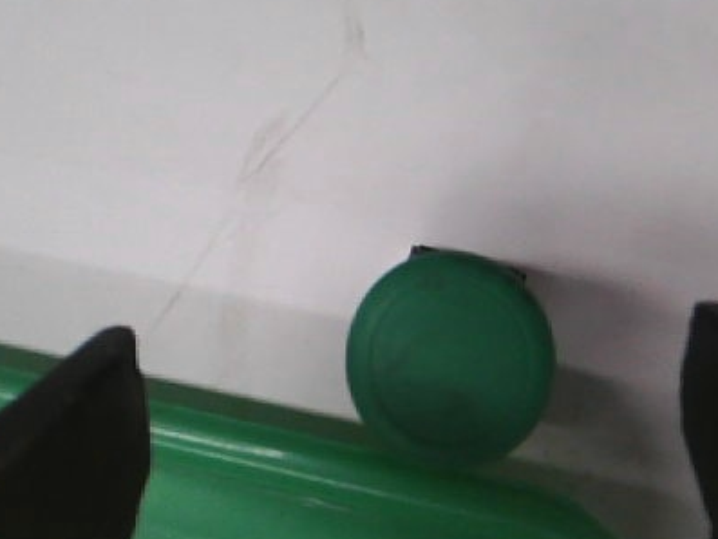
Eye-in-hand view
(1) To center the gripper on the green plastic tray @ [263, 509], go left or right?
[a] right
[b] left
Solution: [b] left
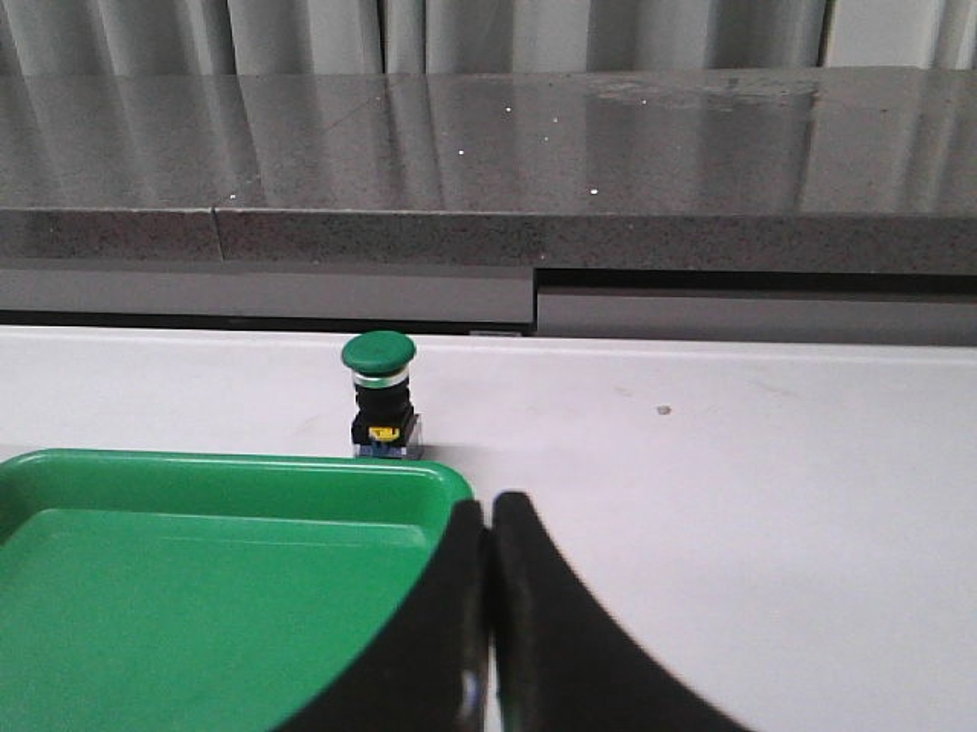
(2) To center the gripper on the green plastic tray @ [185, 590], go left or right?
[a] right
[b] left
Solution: [b] left
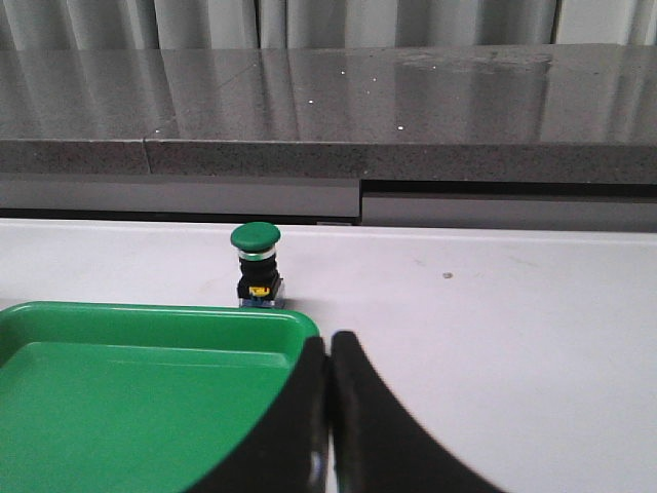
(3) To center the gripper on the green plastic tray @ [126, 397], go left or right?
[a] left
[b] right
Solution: [a] left
